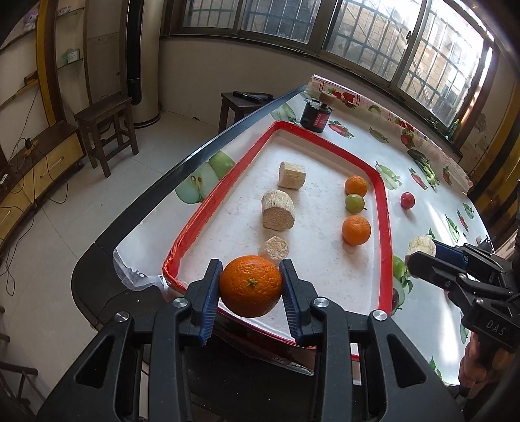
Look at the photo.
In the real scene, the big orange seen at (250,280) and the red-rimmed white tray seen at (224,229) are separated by 0.105 m, point to point.
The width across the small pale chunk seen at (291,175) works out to 0.033 m.
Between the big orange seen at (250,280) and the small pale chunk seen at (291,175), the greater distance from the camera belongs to the small pale chunk.
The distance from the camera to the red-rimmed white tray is 0.197 m.
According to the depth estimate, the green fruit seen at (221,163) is 0.237 m from the camera.
